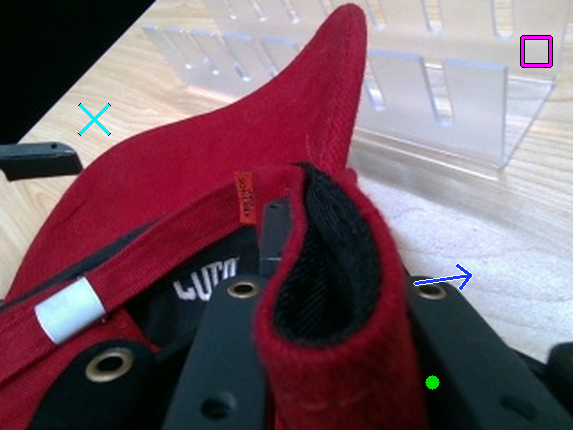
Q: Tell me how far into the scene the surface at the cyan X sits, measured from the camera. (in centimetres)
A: 41.3 cm.
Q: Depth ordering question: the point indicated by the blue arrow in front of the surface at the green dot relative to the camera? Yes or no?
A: No.
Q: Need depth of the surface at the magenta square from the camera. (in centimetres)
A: 20.3 cm.
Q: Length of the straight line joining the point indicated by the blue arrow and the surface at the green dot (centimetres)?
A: 13.3 cm.
